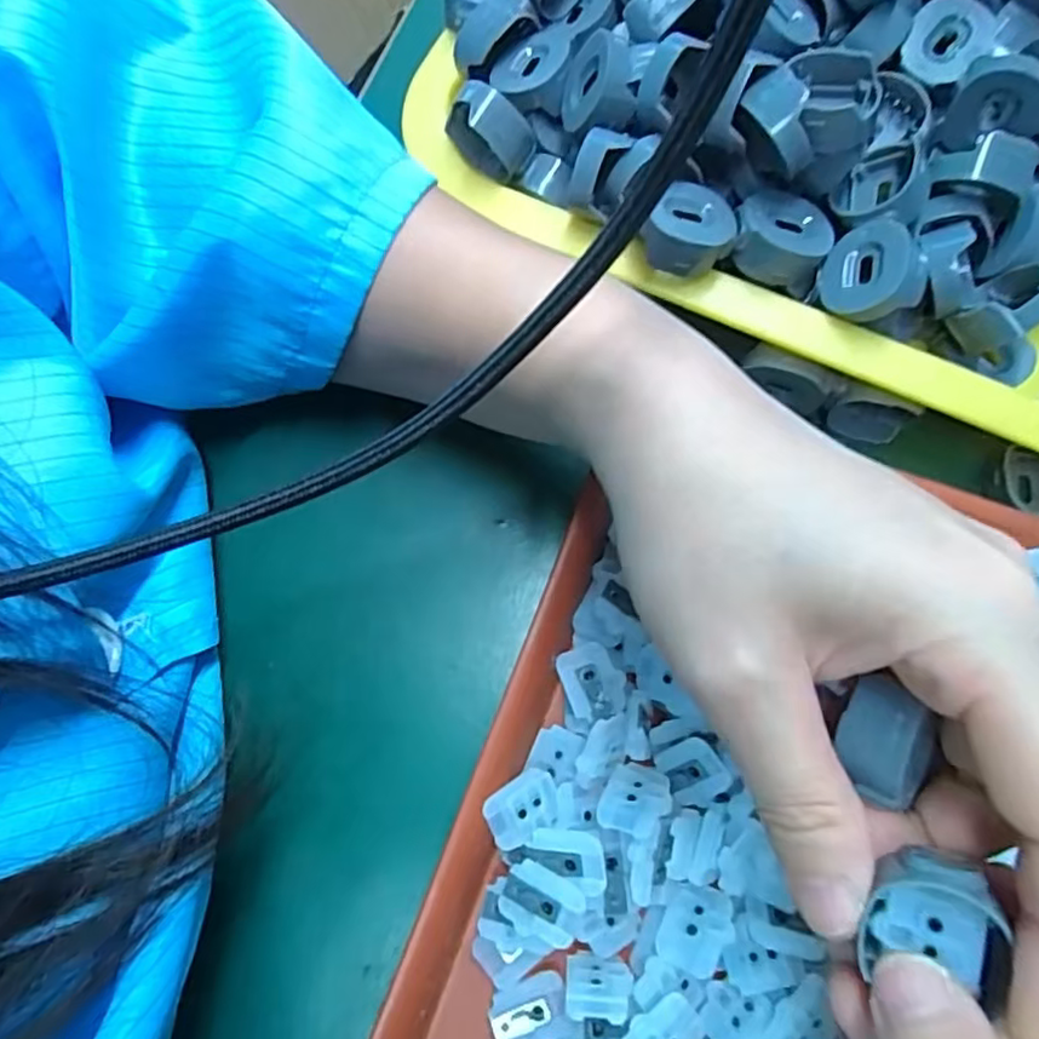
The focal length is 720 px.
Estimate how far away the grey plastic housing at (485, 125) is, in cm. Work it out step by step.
Endpoints: (452, 103), (527, 165)
Real span ≈ 3.1 cm
Span in the image = √((527 − 452)² + (165 − 103)²) = 97 px
Depth = focal length × real span ÷ span in the image = 720 × 3.1 ÷ 97 = 23.0 cm
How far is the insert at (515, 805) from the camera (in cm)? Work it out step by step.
Endpoints: (489, 830), (555, 786)
Real span ≈ 2.2 cm
Span in the image = √((555 − 489)² + (830 − 786)²) = 79 px
Depth = focal length × real span ÷ span in the image = 720 × 2.2 ÷ 79 = 20.1 cm
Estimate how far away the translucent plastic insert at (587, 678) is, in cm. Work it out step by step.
Endpoints: (578, 644), (607, 717)
Real span ≈ 2.3 cm
Span in the image = √((607 − 578)² + (717 − 644)²) = 79 px
Depth = focal length × real span ÷ span in the image = 720 × 2.3 ÷ 79 = 21.0 cm
